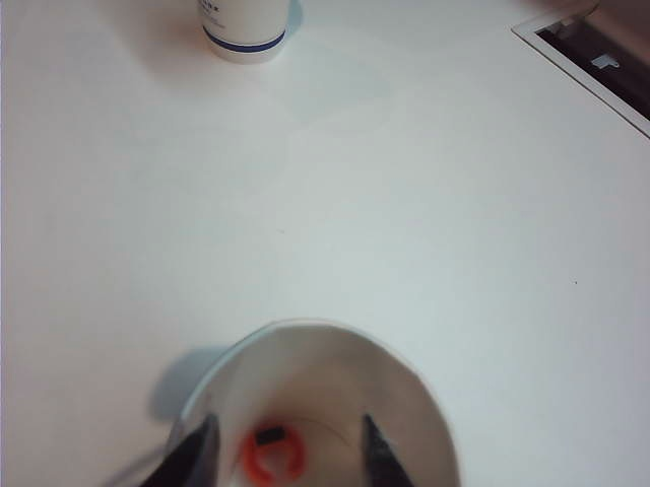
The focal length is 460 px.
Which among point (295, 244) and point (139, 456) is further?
point (295, 244)

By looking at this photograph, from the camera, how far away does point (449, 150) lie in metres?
0.290

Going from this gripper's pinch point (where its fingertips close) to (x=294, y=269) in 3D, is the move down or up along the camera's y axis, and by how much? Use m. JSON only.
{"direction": "up", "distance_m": 0.023}

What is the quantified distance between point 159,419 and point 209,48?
235 mm

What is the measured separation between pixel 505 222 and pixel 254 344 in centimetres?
18.9

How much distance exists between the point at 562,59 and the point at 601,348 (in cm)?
23.4

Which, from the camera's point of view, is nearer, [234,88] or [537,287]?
[537,287]

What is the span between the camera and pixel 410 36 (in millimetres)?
348

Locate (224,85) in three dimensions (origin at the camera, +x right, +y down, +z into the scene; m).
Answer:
(-0.067, -0.100, 0.295)

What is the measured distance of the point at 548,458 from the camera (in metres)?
0.200

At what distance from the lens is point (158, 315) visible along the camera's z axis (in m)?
0.212

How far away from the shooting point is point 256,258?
23.3 cm

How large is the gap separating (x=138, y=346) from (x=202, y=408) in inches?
3.87

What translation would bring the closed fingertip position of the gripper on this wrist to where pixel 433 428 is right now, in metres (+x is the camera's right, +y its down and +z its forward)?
(0.036, 0.012, 0.027)

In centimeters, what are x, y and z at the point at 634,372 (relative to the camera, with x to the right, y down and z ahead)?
(14.8, 6.4, 22.6)

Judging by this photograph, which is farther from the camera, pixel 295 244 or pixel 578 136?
pixel 578 136

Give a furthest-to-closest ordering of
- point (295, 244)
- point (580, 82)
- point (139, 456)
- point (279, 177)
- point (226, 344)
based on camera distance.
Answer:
1. point (580, 82)
2. point (279, 177)
3. point (295, 244)
4. point (226, 344)
5. point (139, 456)

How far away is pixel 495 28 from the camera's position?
0.367 meters

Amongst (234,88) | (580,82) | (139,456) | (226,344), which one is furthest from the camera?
(580,82)

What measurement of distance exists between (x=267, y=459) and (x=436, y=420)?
8.8 centimetres

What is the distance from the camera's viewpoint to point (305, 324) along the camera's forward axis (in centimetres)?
12.8

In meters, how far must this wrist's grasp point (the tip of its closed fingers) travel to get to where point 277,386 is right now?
0.062

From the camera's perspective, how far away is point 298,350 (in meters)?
0.137

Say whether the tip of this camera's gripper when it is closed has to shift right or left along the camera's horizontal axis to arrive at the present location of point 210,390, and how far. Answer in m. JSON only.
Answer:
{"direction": "left", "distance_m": 0.022}

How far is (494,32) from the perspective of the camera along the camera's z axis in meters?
0.363

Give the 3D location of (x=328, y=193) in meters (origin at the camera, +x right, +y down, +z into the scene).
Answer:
(-0.001, -0.028, 0.260)

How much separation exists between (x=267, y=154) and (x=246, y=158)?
0.042ft
